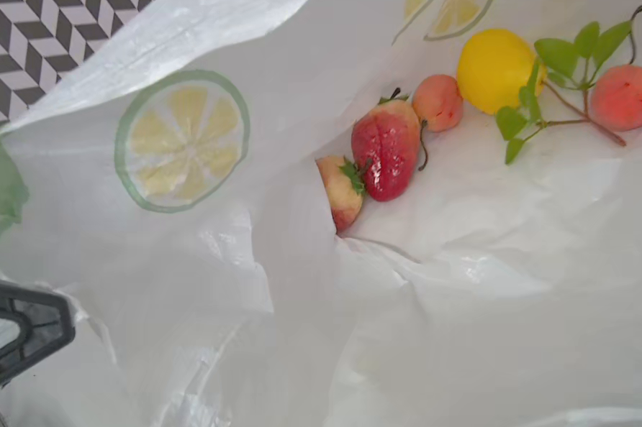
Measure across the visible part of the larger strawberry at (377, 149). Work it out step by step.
Real size: about 4.7 cm
Opposite edges: (353, 149), (419, 149)
Size in the image = 419 - 353 = 66 px
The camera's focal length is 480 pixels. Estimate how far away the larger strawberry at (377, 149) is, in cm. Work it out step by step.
Distance from the camera = focal length * real size / size in the image = 480 * 4.7 / 66 = 34.2 cm
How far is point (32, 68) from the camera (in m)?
0.532
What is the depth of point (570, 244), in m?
0.291
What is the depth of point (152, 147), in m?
0.184
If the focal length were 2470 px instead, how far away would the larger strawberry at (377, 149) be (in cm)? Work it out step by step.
Distance from the camera = focal length * real size / size in the image = 2470 * 4.7 / 66 = 175.9 cm
